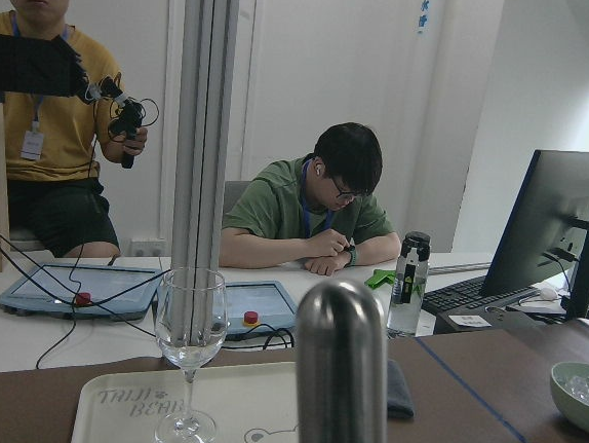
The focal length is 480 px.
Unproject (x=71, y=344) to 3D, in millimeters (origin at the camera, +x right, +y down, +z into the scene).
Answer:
(-423, 234, 913)

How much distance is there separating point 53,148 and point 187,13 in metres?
1.269

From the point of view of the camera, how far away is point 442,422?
631 millimetres

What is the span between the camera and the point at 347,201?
59.40 inches

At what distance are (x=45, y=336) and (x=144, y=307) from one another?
7.52 inches

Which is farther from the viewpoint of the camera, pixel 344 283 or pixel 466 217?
pixel 466 217

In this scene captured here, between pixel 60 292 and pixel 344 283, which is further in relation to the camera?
pixel 60 292

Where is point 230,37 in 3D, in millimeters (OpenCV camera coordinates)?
(-78, -223, 582)

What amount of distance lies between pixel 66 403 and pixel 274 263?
0.838 m

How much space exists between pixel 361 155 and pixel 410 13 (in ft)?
5.843

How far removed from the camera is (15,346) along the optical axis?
0.888m

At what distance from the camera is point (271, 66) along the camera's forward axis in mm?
2632

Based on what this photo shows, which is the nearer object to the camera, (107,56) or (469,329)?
(469,329)

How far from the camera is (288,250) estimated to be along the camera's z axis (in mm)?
1387

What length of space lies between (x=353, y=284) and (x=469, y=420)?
632 mm

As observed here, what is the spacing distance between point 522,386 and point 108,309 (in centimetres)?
80.0

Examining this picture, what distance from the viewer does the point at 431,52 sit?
2.640 meters

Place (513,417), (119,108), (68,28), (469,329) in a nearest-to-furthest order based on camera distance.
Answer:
(513,417), (469,329), (119,108), (68,28)

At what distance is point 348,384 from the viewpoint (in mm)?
102

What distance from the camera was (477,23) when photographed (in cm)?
235.5

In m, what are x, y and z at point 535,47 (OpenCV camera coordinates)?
(1.198, -0.864, 2.348)

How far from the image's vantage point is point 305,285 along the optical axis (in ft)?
4.299

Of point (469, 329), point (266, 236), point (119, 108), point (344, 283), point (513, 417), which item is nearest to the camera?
point (344, 283)
